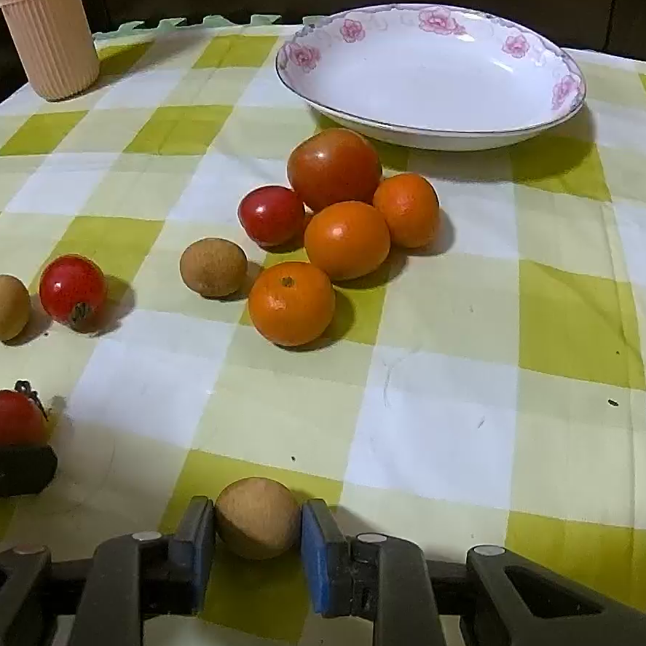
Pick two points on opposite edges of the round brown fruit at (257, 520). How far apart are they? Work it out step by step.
Physical size ≈ 2.3 cm
Opposite edges: (257, 477), (257, 561)
Size in pixels = 561 - 477 = 84 px
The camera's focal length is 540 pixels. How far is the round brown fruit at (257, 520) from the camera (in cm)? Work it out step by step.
Distance from the camera = focal length · physical size / size in pixels = 540 · 2.3 / 84 = 14.8 cm
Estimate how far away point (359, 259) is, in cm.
20.9
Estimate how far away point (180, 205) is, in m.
0.269
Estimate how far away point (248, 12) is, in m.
0.399
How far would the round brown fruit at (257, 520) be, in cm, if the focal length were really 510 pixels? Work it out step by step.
Distance from the camera = focal length · physical size / size in pixels = 510 · 2.3 / 84 = 14.0 cm
